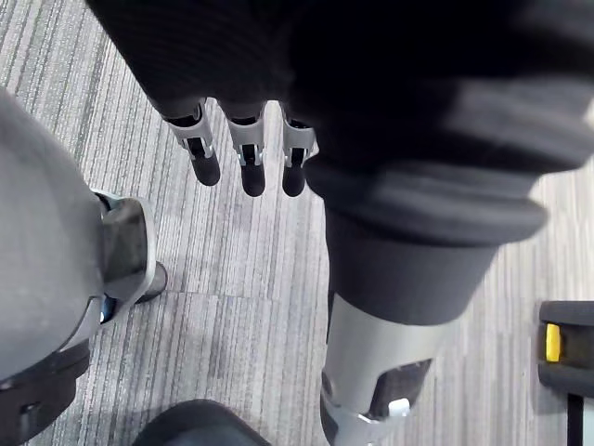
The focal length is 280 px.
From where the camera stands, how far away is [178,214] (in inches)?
20.22

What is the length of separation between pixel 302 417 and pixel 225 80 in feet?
2.137

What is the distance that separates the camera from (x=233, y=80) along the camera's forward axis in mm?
70

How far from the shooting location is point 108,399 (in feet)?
1.443

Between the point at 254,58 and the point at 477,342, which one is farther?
the point at 477,342

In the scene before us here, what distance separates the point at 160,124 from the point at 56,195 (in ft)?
1.664

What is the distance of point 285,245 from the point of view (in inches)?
23.62

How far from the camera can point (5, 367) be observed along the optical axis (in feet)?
0.217

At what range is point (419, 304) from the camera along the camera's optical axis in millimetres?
61

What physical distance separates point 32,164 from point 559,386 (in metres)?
1.390

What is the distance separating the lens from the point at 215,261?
0.536m

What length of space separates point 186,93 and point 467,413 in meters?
0.964

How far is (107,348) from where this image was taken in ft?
1.465

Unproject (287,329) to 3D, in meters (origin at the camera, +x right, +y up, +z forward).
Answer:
(-0.034, -0.202, 0.581)

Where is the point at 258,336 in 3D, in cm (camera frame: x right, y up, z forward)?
(-9.0, -20.8, 55.5)

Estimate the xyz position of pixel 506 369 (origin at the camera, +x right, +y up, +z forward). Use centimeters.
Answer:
(58.9, -40.0, 81.4)

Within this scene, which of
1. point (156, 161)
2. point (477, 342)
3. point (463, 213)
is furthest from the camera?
point (477, 342)

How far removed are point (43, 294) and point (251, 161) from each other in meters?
0.114

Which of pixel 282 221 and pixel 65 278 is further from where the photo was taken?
pixel 282 221

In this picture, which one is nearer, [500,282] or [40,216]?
[40,216]

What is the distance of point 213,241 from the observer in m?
0.538

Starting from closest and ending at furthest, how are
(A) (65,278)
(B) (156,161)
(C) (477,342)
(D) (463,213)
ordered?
(D) (463,213) < (A) (65,278) < (B) (156,161) < (C) (477,342)

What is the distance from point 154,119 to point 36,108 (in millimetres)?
169
